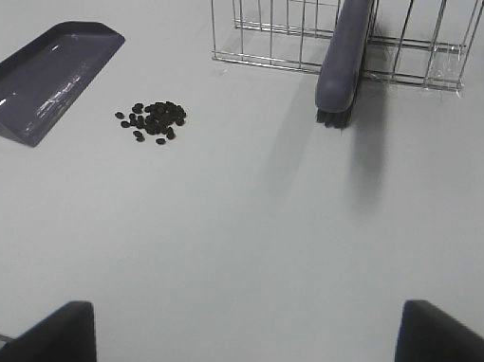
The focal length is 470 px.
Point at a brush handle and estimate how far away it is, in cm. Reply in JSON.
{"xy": [339, 75], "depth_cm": 34.6}
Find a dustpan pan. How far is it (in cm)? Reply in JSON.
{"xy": [14, 101], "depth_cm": 56.2}
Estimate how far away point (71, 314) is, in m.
0.105
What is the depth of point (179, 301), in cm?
38.4
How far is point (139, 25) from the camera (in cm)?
66.0
